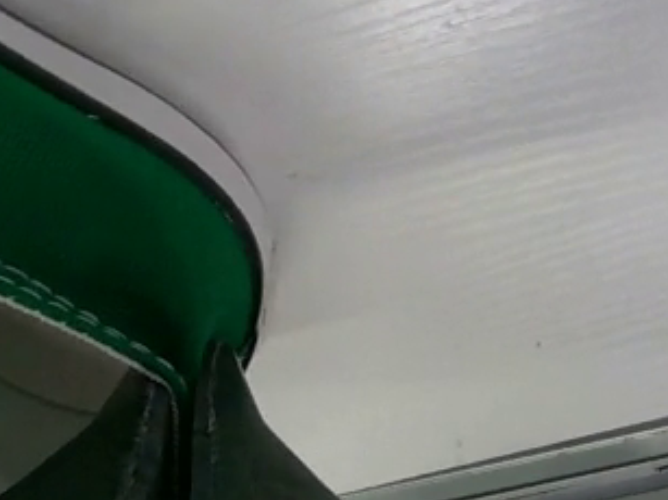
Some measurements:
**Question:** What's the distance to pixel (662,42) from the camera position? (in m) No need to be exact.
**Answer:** 0.18

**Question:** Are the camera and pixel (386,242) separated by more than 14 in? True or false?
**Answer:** false

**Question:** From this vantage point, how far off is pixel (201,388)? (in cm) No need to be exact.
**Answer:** 12

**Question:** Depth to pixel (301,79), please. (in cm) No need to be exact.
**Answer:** 17

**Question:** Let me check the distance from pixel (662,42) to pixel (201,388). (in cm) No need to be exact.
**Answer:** 12

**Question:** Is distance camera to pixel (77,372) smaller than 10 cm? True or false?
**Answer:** false

